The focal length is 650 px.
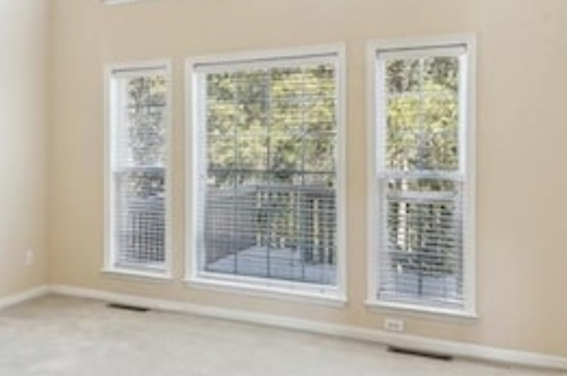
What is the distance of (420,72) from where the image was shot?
4776 millimetres

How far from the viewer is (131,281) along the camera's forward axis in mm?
5542

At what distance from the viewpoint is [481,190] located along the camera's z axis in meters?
4.65

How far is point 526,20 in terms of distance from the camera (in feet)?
14.7

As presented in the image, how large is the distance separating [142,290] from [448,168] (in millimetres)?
2610

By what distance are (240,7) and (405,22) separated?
4.11 feet

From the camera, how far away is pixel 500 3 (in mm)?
4530

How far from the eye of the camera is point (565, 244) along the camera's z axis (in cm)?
454

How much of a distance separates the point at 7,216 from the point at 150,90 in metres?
1.64

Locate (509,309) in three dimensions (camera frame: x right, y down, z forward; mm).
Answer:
(1378, 757, 4649)

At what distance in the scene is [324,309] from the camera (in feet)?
16.5

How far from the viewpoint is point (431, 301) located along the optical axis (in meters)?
4.84

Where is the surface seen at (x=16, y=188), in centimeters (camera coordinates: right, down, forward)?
(-231, 1, 532)

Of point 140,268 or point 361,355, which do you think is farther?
point 140,268

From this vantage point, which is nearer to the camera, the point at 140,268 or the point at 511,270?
the point at 511,270

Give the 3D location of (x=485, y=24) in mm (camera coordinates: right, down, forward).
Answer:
(1269, -1080, 4566)

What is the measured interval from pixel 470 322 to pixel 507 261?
1.54 feet

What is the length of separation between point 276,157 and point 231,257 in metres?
0.90

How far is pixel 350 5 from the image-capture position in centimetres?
483

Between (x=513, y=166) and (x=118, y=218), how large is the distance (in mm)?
3100
